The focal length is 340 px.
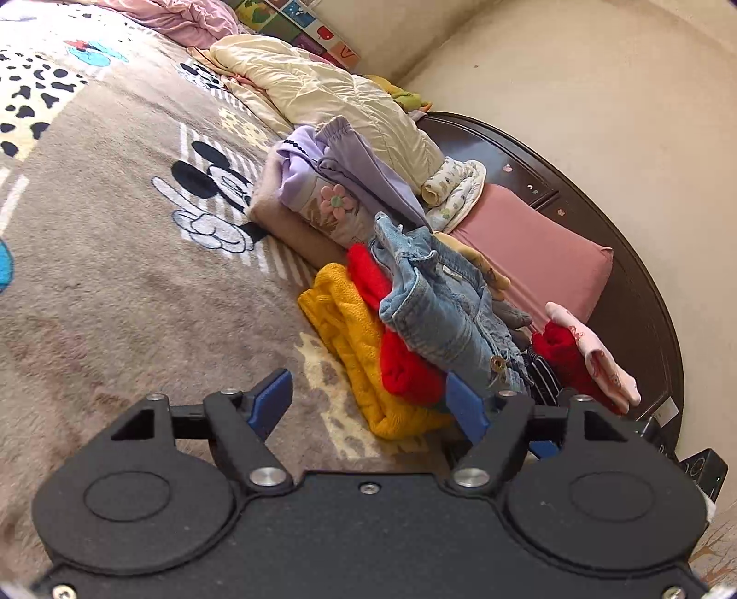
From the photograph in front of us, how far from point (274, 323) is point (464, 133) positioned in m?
1.30

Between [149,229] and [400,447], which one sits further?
[400,447]

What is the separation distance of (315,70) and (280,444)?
958 millimetres

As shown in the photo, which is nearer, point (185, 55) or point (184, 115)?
point (184, 115)

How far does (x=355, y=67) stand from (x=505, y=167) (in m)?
0.99

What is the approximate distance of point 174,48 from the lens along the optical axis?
67.1 centimetres

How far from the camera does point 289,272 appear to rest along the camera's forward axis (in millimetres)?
388

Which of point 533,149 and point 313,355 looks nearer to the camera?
point 313,355

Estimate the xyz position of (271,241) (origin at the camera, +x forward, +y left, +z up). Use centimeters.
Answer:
(39.9, 11.9, 6.7)

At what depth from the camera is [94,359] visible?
0.484 feet

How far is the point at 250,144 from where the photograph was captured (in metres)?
0.56

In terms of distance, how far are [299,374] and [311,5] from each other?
5.510 ft

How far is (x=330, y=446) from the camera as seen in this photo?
9.76 inches

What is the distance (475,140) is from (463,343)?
1.25m

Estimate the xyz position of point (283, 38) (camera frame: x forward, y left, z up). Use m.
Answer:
(1.223, 0.399, 1.199)

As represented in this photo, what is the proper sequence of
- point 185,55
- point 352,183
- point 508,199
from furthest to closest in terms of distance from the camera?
point 508,199, point 185,55, point 352,183

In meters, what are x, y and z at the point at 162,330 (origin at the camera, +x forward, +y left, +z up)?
(0.203, 0.142, -0.023)

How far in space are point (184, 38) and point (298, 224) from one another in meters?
0.96

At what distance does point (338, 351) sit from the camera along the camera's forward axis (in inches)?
13.37

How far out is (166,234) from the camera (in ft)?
0.87

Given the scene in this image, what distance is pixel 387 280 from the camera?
1.032 feet

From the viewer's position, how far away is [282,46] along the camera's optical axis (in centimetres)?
81.3

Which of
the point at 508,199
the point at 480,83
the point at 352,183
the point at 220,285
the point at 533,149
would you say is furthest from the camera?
the point at 480,83
